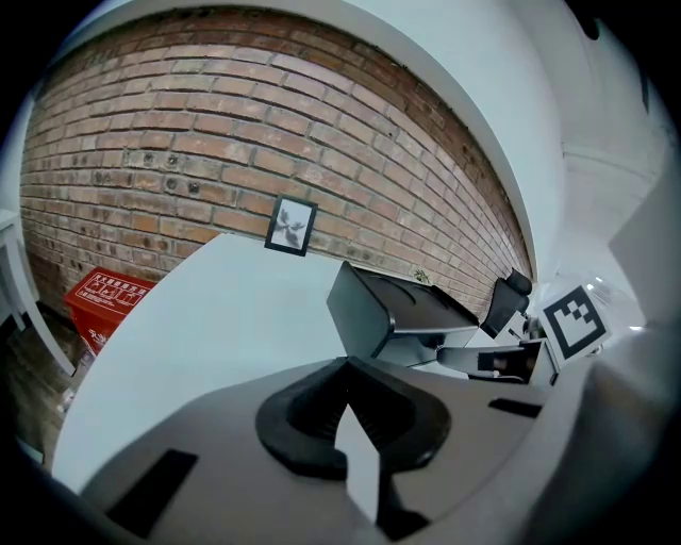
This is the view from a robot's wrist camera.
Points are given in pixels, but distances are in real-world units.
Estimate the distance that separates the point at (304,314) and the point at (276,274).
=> 11.6 centimetres
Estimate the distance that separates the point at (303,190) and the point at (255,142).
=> 17.8 centimetres
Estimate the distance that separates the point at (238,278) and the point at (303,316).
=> 12.7 centimetres
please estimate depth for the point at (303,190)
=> 39.8 centimetres
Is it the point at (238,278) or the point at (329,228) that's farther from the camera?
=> The point at (329,228)
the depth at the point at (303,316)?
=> 21.7 centimetres
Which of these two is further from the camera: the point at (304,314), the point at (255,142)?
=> The point at (255,142)
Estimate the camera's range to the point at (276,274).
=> 29.2 centimetres
